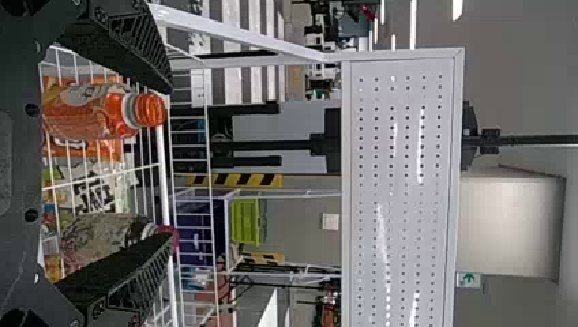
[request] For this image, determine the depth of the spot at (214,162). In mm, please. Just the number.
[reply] 1846
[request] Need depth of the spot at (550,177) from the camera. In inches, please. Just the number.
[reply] 76
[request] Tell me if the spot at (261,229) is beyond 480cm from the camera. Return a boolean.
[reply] False
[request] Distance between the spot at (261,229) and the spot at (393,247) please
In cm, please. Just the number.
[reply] 160
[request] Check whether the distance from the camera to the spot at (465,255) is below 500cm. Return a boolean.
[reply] True
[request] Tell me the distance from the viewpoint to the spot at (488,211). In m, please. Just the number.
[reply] 2.00
